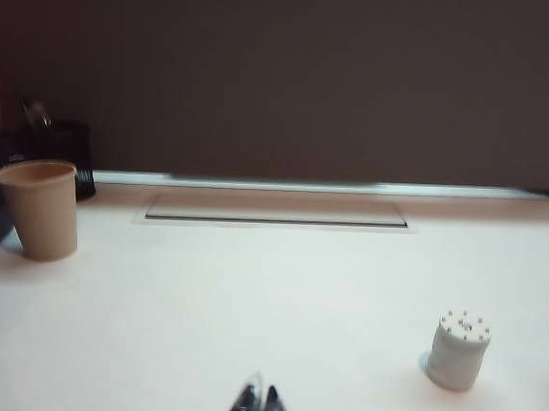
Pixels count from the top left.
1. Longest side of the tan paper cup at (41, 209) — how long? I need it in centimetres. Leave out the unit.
11.3
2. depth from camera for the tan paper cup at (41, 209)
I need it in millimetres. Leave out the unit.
452
